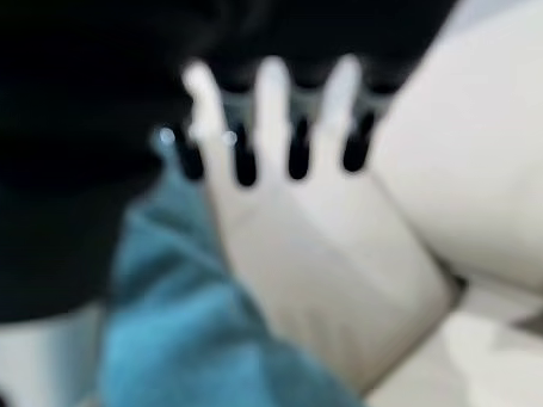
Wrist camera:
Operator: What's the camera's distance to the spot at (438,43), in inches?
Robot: ~10.9 inches
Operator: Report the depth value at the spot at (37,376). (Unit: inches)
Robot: ~2.4 inches
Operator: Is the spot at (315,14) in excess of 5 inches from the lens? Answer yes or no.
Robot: No
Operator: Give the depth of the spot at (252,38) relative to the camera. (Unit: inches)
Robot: ~3.0 inches
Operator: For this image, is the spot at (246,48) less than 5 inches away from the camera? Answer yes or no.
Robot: Yes
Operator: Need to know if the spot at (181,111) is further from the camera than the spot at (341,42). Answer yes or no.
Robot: No
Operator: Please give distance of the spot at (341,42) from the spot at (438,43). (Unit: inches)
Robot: ~9.4 inches
